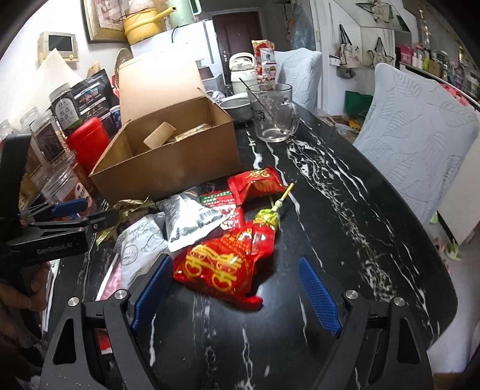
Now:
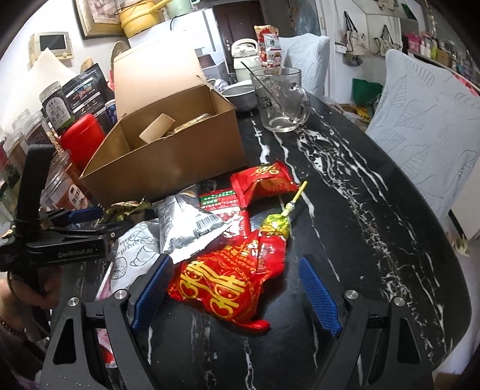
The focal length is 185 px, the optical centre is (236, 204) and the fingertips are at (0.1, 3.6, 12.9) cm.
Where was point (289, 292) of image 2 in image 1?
[279, 274]
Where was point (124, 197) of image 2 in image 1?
[130, 195]
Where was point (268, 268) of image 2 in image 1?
[260, 250]
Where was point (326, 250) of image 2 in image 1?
[310, 240]
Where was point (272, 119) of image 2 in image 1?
[265, 130]
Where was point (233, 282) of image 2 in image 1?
[231, 259]
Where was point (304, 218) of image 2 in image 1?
[291, 215]
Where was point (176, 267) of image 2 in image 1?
[182, 251]
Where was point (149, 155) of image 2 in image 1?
[153, 159]
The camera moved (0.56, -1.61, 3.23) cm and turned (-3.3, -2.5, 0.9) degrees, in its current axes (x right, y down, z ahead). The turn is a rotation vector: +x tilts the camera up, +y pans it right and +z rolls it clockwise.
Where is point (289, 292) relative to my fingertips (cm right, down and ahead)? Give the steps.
Match in image 1: (279, 274)
Lens distortion: too large to triangulate
Estimated depth ≈ 14.2 cm
Right of the camera ≈ 4.5 cm
Down from the camera ≈ 7.6 cm
Offset = (right, down, depth) - fingertips = (4.5, 7.6, 14.2) - (0.1, 3.6, 12.9) = (4.4, 4.0, 1.3) cm
If I closed now, would that point be between the fingertips? no
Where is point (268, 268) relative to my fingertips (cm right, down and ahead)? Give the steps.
Match in image 1: (260, 250)
Lens distortion: too large to triangulate
Estimated depth ≈ 13.0 cm
Right of the camera ≈ 2.4 cm
Down from the camera ≈ 4.8 cm
Offset = (right, down, depth) - fingertips = (2.4, 4.8, 13.0) - (0.1, 3.6, 12.9) = (2.3, 1.2, 0.1) cm
If I closed now, would that point be between the fingertips? maybe
